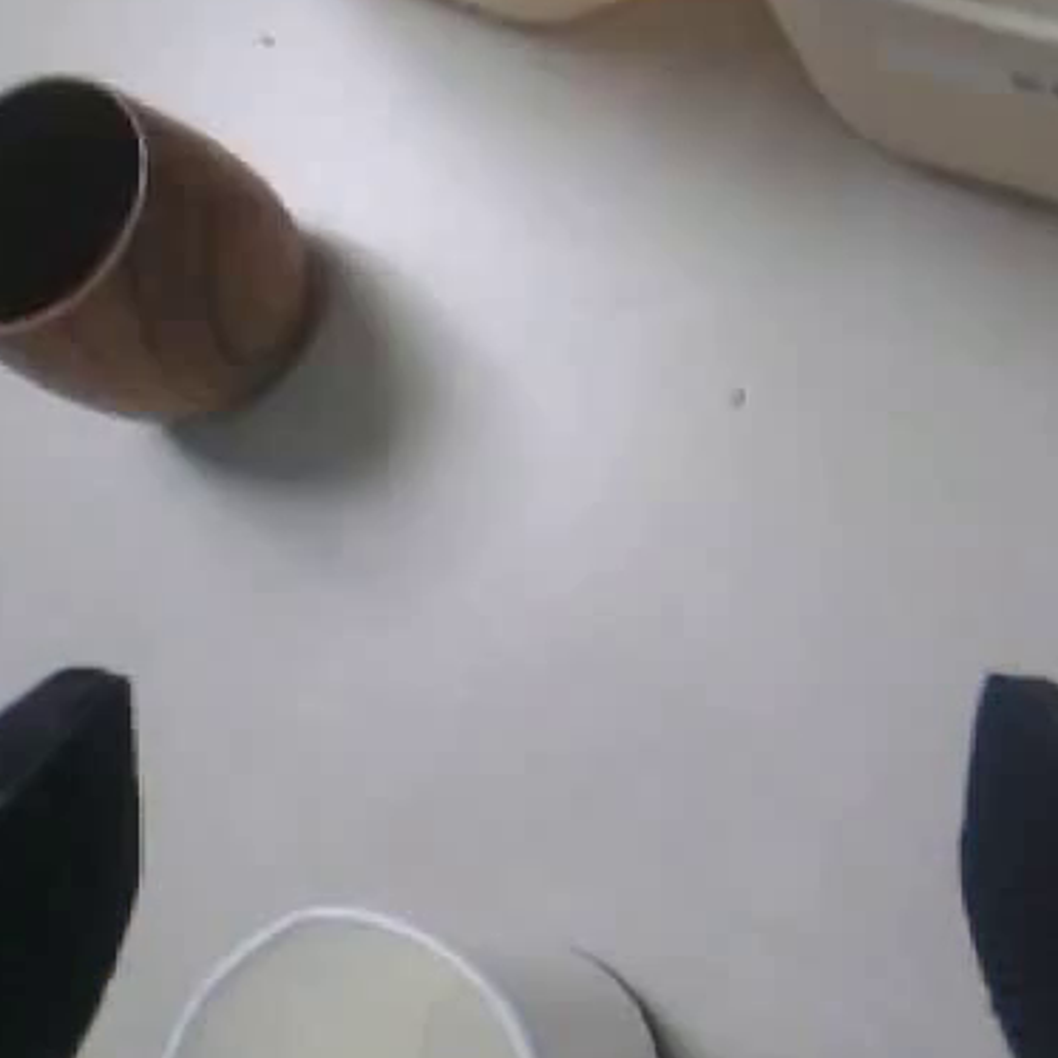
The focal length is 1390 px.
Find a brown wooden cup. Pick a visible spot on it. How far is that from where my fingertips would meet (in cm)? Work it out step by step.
Where the fingertips would meet: pixel (558, 770), depth ≈ 12.0 cm
Brown wooden cup: pixel (194, 287), depth ≈ 31.7 cm
Ahead = object depth - fingertip depth = 31.7 - 12.0 = 19.7 cm
Right of the fingertips ≈ -8.3 cm
Down from the fingertips ≈ -5.7 cm
Total distance = sqrt(ahead^2 + right^2 + down^2) = sqrt(19.7^2 + (-8.3)^2 + (-5.7)^2) = 22.1 cm
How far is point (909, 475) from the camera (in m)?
0.301
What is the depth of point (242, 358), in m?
0.338
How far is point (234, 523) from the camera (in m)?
0.361
